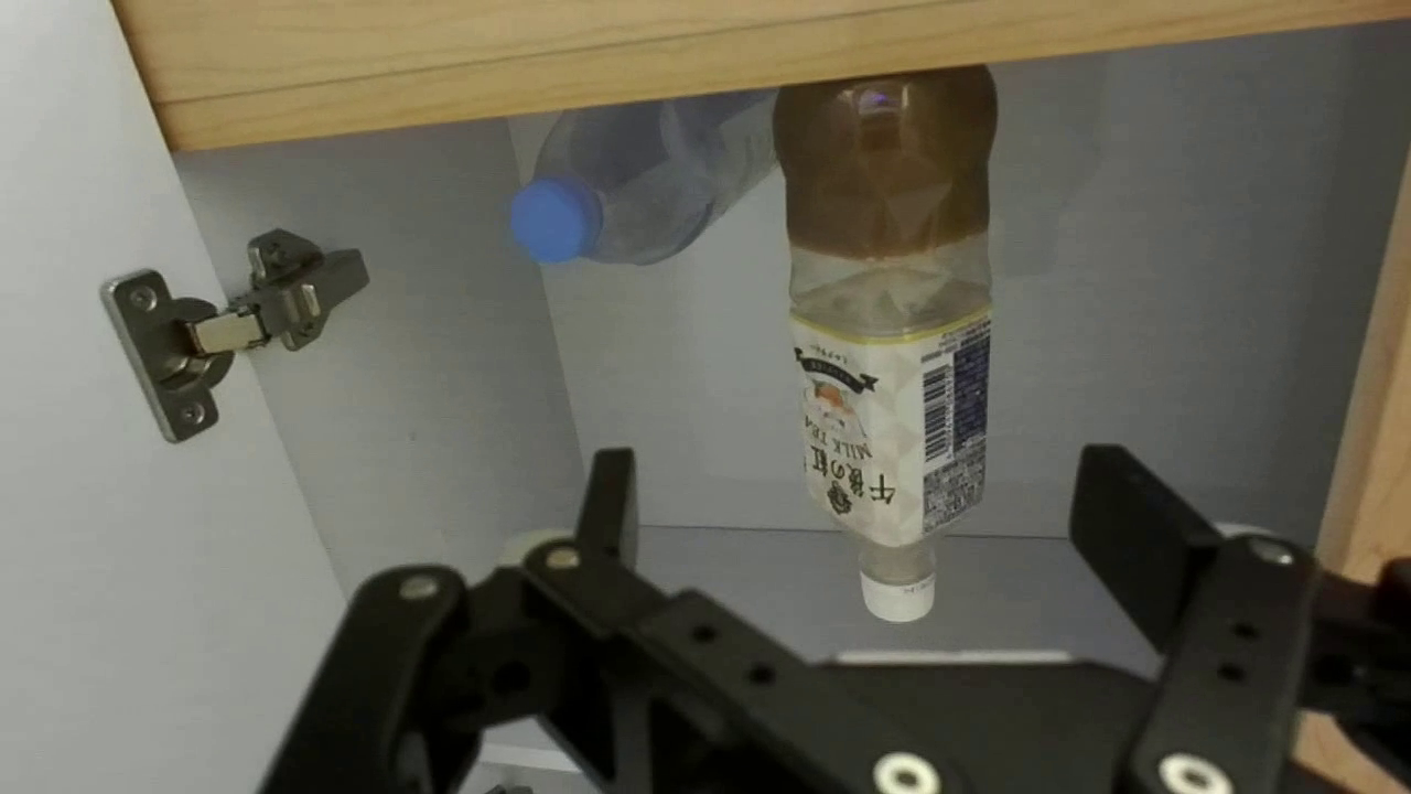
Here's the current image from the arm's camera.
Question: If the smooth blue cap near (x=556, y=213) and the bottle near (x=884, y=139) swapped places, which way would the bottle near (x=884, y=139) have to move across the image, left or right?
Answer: Left.

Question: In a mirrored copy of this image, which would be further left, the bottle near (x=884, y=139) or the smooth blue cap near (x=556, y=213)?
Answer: The bottle.

